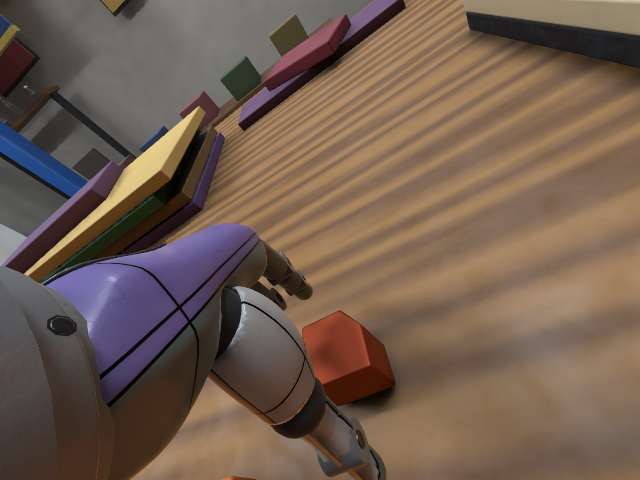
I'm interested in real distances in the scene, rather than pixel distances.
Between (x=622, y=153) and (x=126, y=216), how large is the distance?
27.22 inches

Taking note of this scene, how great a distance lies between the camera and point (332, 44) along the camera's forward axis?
25.34 inches

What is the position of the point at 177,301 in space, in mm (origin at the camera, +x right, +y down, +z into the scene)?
(-33, 14, 67)

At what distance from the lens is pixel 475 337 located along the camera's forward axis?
0.569 feet

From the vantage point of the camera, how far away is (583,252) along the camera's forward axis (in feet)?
0.56

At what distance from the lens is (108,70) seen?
11.732 feet

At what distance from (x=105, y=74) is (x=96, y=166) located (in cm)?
240.1

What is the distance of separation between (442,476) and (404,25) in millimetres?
712

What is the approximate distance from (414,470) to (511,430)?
0.05m

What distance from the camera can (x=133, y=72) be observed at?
362.0 centimetres

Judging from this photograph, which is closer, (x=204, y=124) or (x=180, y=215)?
(x=180, y=215)

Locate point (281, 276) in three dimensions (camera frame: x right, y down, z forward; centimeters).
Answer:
(-2.4, 2.2, 17.7)

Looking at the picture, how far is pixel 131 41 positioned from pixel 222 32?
1.07 metres

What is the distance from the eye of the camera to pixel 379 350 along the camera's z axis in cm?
18.4

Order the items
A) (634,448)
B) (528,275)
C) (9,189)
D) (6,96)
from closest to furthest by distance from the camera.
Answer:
(634,448), (528,275), (6,96), (9,189)

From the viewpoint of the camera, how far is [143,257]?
75 mm

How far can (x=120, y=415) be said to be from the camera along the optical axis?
0.05 m

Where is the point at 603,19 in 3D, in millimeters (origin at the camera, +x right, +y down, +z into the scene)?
(219, -171, 223)

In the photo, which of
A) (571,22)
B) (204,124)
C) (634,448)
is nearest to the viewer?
(634,448)

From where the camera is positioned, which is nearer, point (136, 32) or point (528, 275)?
point (528, 275)

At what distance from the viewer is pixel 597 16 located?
22.6 centimetres

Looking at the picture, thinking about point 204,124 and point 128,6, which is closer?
point 204,124

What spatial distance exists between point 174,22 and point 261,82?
2.71 metres
